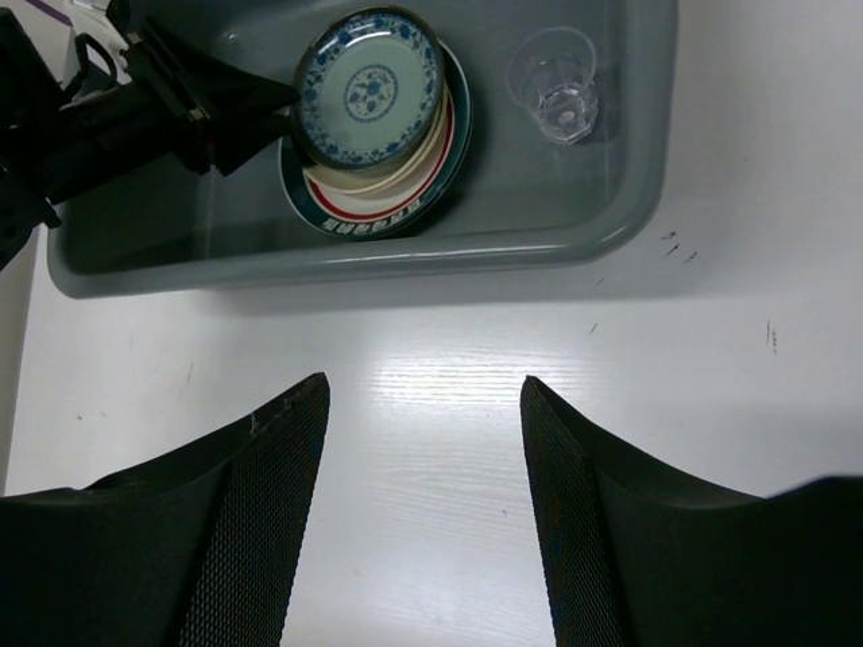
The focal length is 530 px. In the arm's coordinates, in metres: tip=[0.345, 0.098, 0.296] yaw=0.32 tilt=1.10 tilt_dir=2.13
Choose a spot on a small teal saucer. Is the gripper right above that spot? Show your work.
Small teal saucer: pixel (370, 77)
Where the gripper would land: (594, 404)
Offset right in the image: about -0.176 m
Offset up in the image: about 0.292 m
Image right, in the arm's axes = (cos(yaw), sin(yaw)) = (cos(0.32), sin(0.32)) = (0.949, 0.315)
Image up, in the arm's axes = (-sin(yaw), cos(yaw)) = (-0.315, 0.949)
Move = offset right * image right + offset up * image up = -0.176 * (0.949, 0.315) + 0.292 * (-0.315, 0.949) = (-0.259, 0.222) m
New position = tip + move = (0.345, 0.098) + (-0.259, 0.222) = (0.086, 0.320) m
Length of the move = sqrt((-0.259)^2 + 0.222^2) = 0.341 m
Lined up (within 0.02 m)? 0.341 >= 0.02, so no
